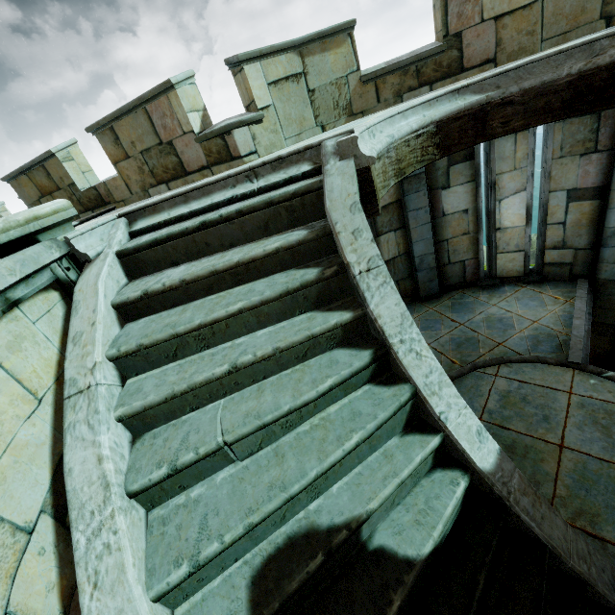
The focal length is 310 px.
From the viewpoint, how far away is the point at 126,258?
290 centimetres

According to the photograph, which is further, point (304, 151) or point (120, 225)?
point (120, 225)

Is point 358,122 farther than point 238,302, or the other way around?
point 358,122

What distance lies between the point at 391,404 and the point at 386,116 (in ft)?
9.49

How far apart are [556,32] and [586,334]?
5.10 m

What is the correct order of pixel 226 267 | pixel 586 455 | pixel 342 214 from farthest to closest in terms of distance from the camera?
pixel 586 455, pixel 226 267, pixel 342 214

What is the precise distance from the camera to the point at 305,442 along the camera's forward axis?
2.14 metres

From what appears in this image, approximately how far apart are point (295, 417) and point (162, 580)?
1.14m

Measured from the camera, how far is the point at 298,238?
8.19 feet

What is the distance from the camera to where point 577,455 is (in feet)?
13.4

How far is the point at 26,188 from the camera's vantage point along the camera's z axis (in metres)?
7.45

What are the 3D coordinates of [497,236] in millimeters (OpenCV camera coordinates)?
(4318, -1607, 6996)

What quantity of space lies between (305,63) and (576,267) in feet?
22.5

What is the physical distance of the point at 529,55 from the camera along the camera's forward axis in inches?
204

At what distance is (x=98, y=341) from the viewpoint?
2369mm

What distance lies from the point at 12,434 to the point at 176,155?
199 inches

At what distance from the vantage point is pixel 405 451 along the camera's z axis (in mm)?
2170

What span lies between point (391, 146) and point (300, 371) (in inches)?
101

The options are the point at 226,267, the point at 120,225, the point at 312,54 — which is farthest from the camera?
the point at 312,54

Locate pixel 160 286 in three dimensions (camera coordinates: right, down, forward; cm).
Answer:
(-124, -17, 260)

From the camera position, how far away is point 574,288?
6641mm

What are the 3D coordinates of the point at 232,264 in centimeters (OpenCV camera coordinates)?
(-63, -35, 255)

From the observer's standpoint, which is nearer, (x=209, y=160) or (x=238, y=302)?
(x=238, y=302)
